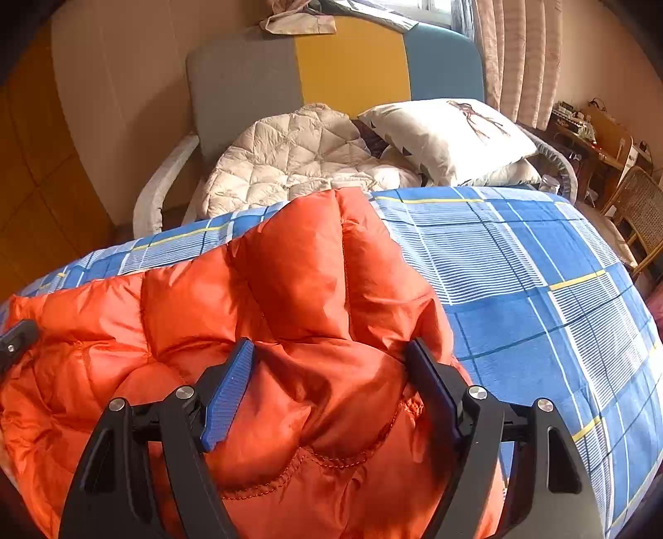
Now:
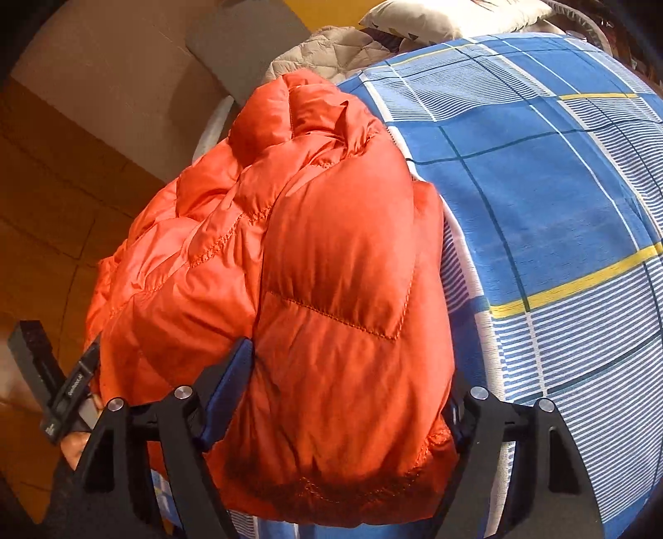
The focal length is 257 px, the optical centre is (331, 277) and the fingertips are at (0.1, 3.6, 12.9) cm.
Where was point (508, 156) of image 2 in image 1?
[509, 357]
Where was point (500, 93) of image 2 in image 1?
[505, 278]
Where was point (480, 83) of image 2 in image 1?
[490, 261]
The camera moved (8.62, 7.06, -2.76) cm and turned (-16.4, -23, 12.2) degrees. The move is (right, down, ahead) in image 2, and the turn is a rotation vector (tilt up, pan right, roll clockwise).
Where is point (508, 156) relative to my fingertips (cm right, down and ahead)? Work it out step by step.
Same point in image 1: (509, 357)
Lens distortion: too large to triangulate
Depth ≈ 12.9 cm
Right of the camera ≈ 12.1 cm
Down from the camera ≈ -8.2 cm
From the fingertips = (right, down, depth) - fingertips = (12.1, -8.2, 12.9) - (0.1, 3.6, 12.9) = (12.0, -11.8, 0.0) cm
Between the fingers? no
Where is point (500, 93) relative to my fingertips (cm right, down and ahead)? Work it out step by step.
Same point in image 1: (505, 278)
Lens distortion: large, but it mostly cancels out here
Corrected for the turn = (505, 278) rotated by (16.4, 23, -12.2) degrees = (741, 102)
Disparity in x = 741 - 500 = 241 px
Pixels from centre = 741 - 331 = 410 px
Depth = (focal length * move right - pixels from centre * move ahead) / disparity = (257 * 8.62 - 410 * (-2.76)) / 241 = (2215.34 - (-1131.6)) / 241 = 3346.94 / 241 = 13.9 cm
Right of the camera ≈ 14.5 cm
Down from the camera ≈ -15.8 cm
From the fingertips = (right, down, depth) - fingertips = (14.5, -15.8, 13.9) - (0.1, 3.6, 12.9) = (14.4, -19.4, 1.0) cm
Between the fingers? no
